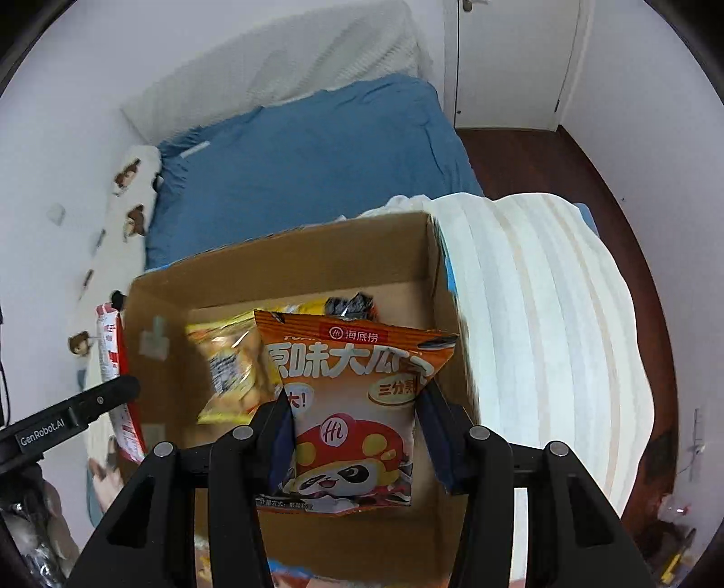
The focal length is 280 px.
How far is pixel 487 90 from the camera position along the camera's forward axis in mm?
1128

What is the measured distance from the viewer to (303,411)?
0.310 feet

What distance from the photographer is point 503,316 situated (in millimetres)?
240

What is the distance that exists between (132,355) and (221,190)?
0.86 m

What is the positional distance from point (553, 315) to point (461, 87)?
1.58m

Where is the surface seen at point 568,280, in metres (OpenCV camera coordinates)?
(0.217, -0.027, 0.231)

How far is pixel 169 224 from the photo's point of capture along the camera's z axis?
91.2 centimetres

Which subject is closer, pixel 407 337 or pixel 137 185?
pixel 407 337

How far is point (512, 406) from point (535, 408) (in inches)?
1.01

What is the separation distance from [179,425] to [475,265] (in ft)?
1.29

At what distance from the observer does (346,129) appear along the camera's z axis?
852 mm

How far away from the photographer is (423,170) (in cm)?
69.1

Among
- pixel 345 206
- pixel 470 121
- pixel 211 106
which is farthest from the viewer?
pixel 470 121

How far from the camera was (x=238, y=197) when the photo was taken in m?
0.86

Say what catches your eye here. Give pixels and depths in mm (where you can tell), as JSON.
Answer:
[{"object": "dark packet", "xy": [349, 305]}, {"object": "orange sunflower-seed packet", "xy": [358, 407], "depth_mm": 96}, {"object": "white door", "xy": [507, 59]}, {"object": "yellow bag", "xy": [231, 371]}, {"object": "red packet", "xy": [113, 367]}]

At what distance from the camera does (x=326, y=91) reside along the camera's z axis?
996 millimetres

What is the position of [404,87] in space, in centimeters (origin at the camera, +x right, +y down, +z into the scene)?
(18.7, -90.7, 88.4)
